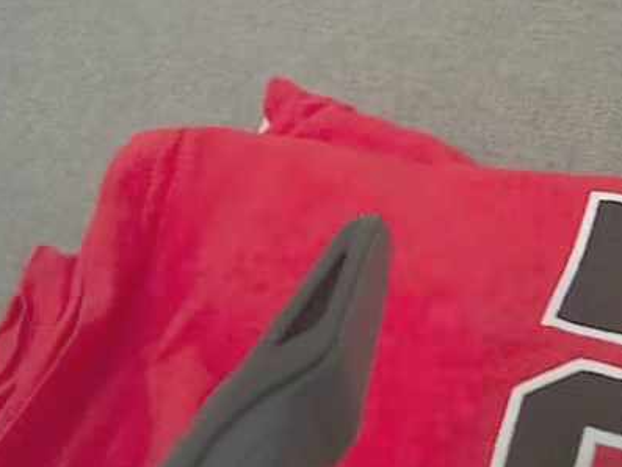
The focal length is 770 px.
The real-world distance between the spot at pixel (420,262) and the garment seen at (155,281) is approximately 8 cm.
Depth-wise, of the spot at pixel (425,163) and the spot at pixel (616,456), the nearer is the spot at pixel (616,456).
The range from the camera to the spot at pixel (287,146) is 24 cm.
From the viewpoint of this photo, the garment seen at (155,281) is 23 cm away.
